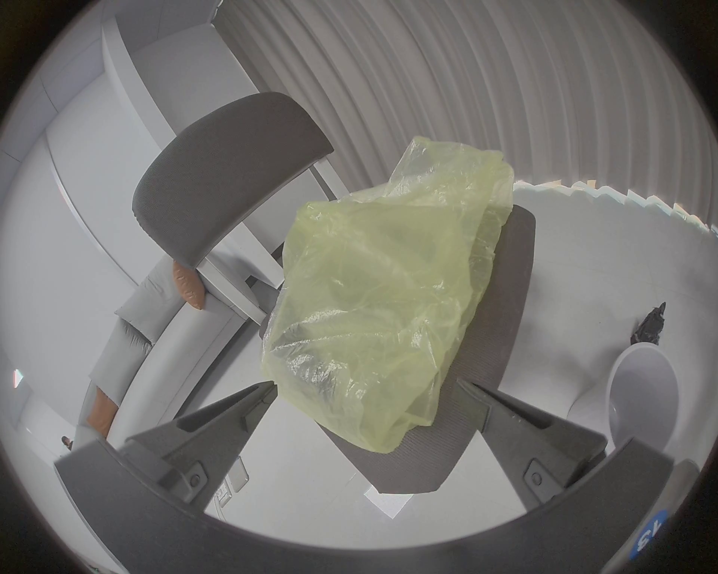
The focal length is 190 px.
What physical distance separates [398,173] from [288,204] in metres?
1.97

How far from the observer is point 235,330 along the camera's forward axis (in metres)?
1.06

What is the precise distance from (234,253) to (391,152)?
1390mm

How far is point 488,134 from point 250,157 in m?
1.29

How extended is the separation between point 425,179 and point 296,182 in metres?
2.04

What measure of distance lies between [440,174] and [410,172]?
3.4 cm

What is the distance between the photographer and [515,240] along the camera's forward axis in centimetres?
18.9

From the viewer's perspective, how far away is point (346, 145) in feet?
4.70

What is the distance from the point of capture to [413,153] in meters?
0.19

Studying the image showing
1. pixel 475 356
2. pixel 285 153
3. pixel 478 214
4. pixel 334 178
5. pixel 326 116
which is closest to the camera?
pixel 475 356

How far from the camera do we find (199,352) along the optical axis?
893 millimetres

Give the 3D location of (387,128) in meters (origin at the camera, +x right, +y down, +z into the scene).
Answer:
(0.203, -1.177, 1.171)

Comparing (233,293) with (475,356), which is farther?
(233,293)

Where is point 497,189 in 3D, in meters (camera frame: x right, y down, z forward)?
(0.164, -0.117, 0.184)

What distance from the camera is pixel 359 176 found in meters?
1.65

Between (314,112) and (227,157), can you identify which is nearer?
(227,157)

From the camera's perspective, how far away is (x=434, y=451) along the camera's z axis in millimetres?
107

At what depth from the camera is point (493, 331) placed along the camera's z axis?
144 millimetres

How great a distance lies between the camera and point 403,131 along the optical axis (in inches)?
43.53

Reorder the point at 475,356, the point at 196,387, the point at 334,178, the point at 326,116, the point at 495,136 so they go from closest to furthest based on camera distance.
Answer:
the point at 475,356 → the point at 334,178 → the point at 495,136 → the point at 196,387 → the point at 326,116

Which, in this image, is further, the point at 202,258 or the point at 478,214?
the point at 202,258

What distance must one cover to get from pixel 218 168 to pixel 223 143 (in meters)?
0.05

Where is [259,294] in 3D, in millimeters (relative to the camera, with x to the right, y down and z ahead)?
(-851, 49, 1536)
